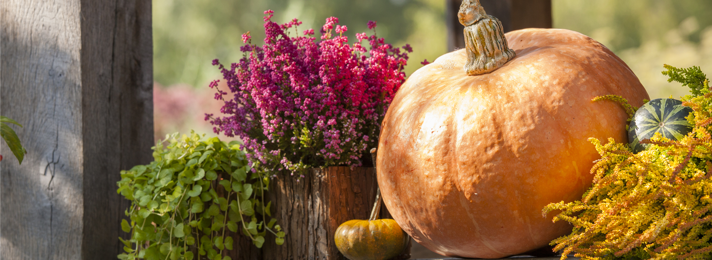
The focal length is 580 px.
Between the pink heather plant at (310, 95) and the large orange pumpkin, the one that lies farther from the camera is the pink heather plant.
Side to side, the width of the large orange pumpkin is about 0.375 m.
The object referred to as the pumpkin stem at (378, 193) is roughly 0.120 m long.
Side to side, the width of the pink heather plant at (310, 95) is about 0.255 m.
The pumpkin stem at (378, 193) has a depth from the camera of 0.990 m.
